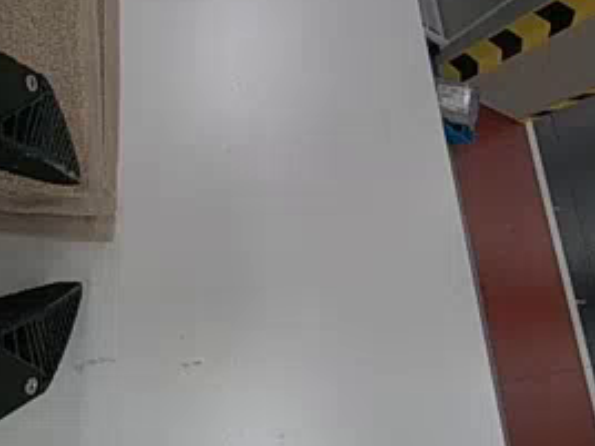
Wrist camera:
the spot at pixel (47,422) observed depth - 7.1 inches
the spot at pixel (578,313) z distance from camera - 105.2 inches
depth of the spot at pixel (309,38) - 14.2 inches
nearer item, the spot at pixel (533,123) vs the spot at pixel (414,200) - the spot at pixel (414,200)
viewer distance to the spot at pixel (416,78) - 17.7 inches
